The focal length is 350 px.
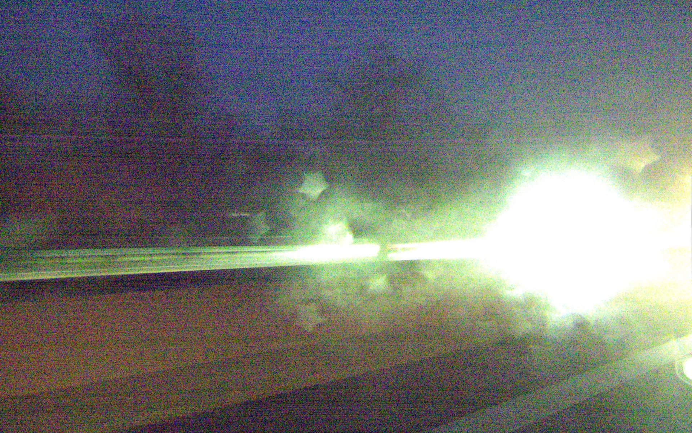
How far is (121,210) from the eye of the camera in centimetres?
2476

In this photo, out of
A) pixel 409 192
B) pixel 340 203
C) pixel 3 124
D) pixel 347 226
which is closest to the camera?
pixel 3 124

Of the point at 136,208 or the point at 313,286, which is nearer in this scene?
the point at 313,286

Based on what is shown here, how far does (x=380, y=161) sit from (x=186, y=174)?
1620cm

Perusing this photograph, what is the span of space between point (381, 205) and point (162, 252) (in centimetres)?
2260

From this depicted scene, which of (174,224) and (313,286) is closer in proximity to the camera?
(313,286)

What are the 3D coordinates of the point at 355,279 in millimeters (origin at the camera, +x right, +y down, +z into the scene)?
(78, 612, 3781)

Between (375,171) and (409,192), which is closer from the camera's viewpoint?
(375,171)

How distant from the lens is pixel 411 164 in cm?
3214

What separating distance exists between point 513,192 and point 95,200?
146 ft

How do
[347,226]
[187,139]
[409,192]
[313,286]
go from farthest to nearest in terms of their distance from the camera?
[409,192] > [347,226] > [187,139] > [313,286]

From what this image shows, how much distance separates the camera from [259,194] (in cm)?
3682

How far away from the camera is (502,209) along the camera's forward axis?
155 feet

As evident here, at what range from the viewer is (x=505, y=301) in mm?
4920

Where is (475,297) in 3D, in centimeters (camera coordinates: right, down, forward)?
(166, 98, 465)

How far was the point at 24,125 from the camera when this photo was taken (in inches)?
794

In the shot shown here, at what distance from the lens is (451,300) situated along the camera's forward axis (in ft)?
14.5

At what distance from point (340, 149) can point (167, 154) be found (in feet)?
51.2

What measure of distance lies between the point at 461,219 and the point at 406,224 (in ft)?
50.6

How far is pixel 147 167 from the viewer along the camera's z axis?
26.3 metres

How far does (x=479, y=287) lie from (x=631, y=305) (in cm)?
386

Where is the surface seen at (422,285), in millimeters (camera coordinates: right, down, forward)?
(883, 763, 4223)

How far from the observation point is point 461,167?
171 feet
